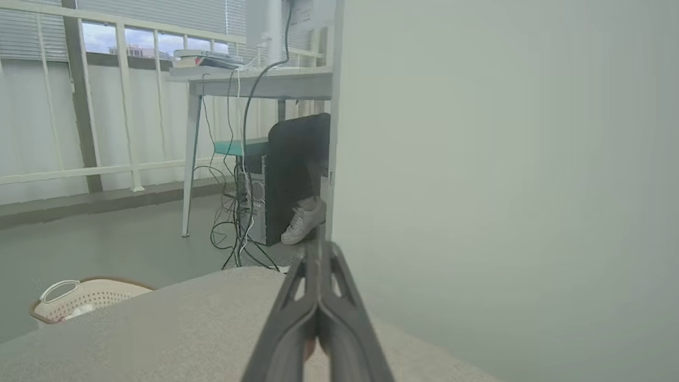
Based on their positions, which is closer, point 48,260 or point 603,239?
point 603,239

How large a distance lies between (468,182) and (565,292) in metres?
0.231

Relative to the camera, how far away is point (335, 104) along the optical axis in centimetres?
82.3

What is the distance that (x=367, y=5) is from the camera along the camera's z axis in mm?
732

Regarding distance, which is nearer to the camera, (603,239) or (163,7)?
(603,239)

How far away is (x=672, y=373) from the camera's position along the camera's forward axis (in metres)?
0.508

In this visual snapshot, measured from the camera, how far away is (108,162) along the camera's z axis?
171.6 centimetres

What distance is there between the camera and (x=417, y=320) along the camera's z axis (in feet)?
2.535

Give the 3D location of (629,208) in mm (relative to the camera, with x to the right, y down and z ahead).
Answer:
(411, 26, 519)

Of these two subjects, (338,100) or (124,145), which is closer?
(338,100)

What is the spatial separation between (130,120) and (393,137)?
1.549m

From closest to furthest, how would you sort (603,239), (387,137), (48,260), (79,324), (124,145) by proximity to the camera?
(79,324), (603,239), (387,137), (48,260), (124,145)

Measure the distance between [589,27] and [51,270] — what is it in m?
1.874

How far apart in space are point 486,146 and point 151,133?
173.8 cm

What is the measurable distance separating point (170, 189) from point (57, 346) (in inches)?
62.48

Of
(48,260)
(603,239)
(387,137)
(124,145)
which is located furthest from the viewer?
(124,145)

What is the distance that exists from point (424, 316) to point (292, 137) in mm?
757

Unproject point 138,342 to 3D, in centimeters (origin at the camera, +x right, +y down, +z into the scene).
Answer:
(-24.9, 18.8, 41.4)

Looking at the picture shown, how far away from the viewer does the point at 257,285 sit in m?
0.581

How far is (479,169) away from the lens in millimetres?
642

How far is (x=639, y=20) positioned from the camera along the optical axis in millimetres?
479

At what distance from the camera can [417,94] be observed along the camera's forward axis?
2.278 ft

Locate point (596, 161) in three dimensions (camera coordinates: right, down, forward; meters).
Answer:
(0.376, -0.043, 0.535)
